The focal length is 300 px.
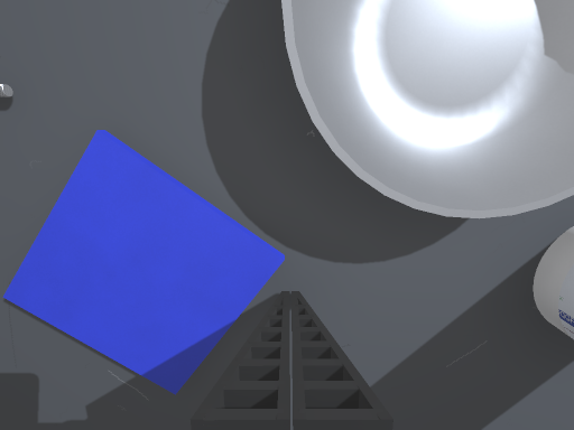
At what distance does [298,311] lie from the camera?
0.13m

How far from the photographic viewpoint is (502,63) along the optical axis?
0.12 metres

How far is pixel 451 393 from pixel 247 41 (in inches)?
8.45

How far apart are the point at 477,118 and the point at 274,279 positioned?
0.12 m

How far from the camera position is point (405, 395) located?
0.17 meters

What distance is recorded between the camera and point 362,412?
71 millimetres

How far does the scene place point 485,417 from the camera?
177 millimetres

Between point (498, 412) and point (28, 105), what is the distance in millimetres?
295

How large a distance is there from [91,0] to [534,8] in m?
0.18

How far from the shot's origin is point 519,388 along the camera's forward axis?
6.75 inches

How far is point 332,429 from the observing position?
7.0 centimetres

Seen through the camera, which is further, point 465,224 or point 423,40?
point 465,224

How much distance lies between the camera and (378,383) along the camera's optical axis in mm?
171

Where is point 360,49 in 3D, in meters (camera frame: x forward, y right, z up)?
(0.121, 0.030, 0.067)

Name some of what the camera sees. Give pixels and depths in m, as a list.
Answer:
- tile (140, 265): 0.145 m
- bowl (443, 97): 0.127 m

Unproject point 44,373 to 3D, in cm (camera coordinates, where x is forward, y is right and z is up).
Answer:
(16.8, -13.8, -9.0)
